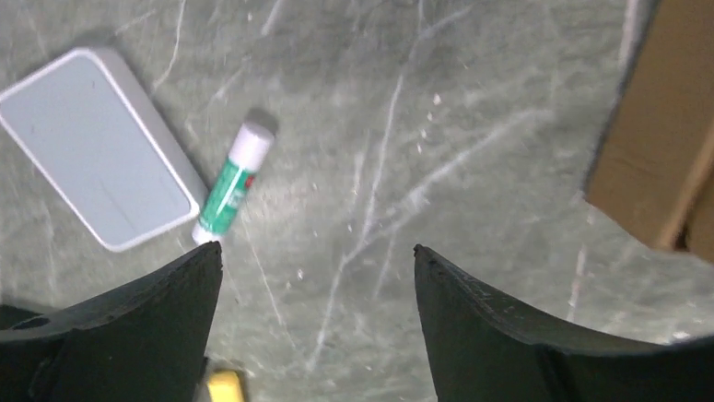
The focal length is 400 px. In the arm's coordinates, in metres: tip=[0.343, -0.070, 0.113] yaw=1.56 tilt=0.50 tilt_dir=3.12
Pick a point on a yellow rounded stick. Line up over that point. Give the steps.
Yellow rounded stick: at (224, 386)
Spot straight below the gripper: (323, 171)
Gap right in the image ≈ -0.076 m
Gap up in the image ≈ -0.169 m
Image right, in the arm's axes = (cos(yaw), sin(yaw)) = (cos(1.56), sin(1.56)) = (0.011, 1.000)
Image up, in the arm's axes = (-sin(yaw), cos(yaw)) = (-1.000, 0.011)
Move = gap right · image right + gap up · image up = -0.076 · (0.011, 1.000) + (-0.169) · (-1.000, 0.011) = (0.168, -0.078) m
New position = tip + move = (0.343, -0.070) + (0.168, -0.078) = (0.511, -0.148) m
Distance to move = √(0.168² + (-0.078)²) = 0.185 m
Already lined up (within 0.02 m)? 0.185 ≥ 0.02, so no
